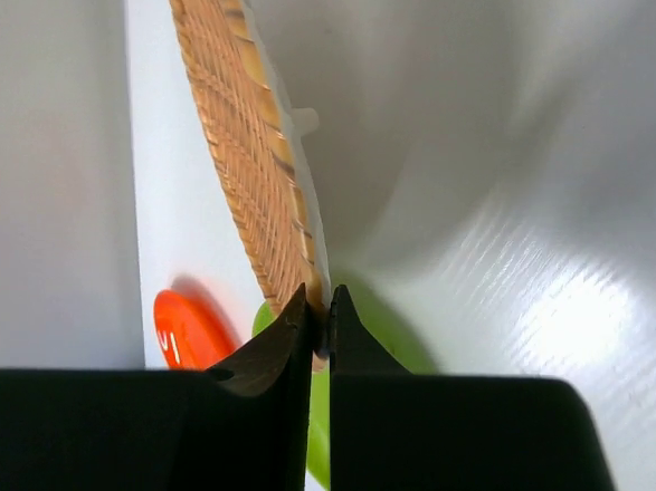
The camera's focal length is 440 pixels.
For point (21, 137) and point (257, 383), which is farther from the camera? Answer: point (21, 137)
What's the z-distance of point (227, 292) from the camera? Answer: 348 millimetres
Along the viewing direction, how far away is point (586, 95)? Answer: 125 millimetres
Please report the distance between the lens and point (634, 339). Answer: 137 millimetres
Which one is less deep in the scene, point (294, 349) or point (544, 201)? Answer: point (294, 349)
